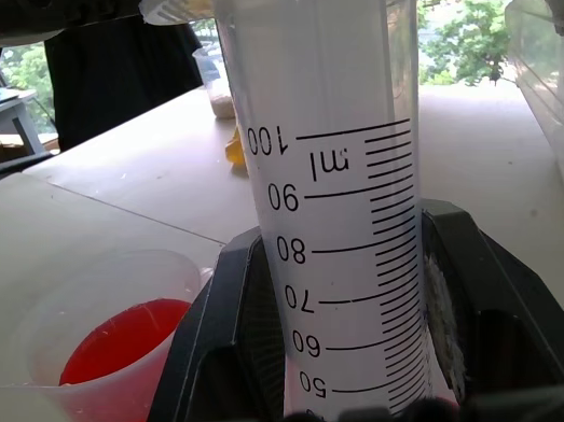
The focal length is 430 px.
**Question:** Between the surface at (356, 355) and the surface at (26, 9), which is at greater depth?
**Answer:** the surface at (26, 9)

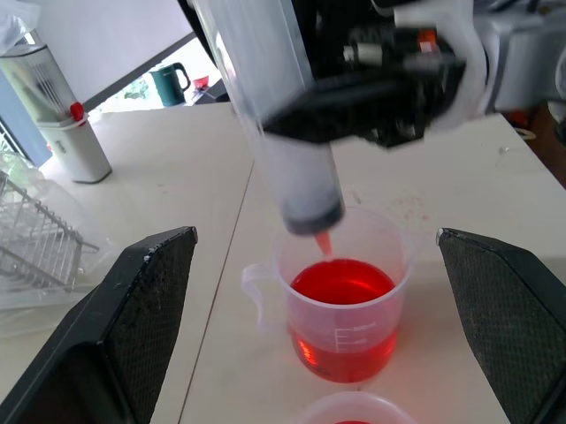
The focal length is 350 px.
**Question:** Between the surface at (546, 280) and the surface at (214, 290), which is at greater depth?
**Answer:** the surface at (214, 290)

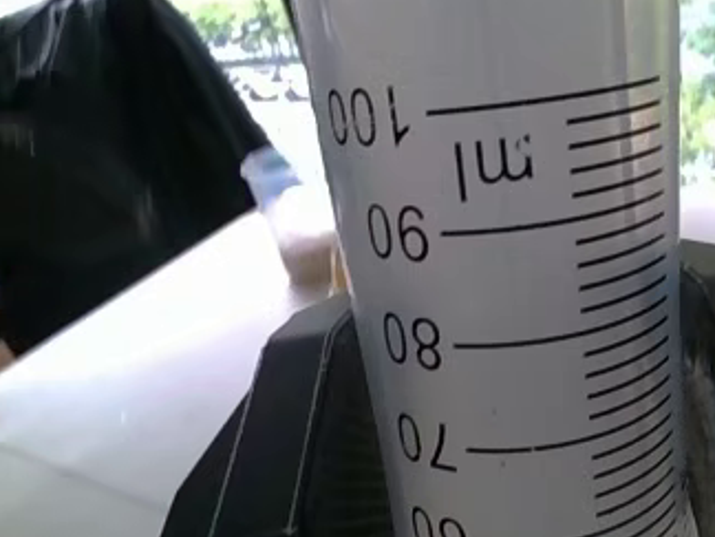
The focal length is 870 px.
**Question:** Between the surface at (305, 255) and the surface at (385, 374), which is at greater depth?
**Answer:** the surface at (305, 255)

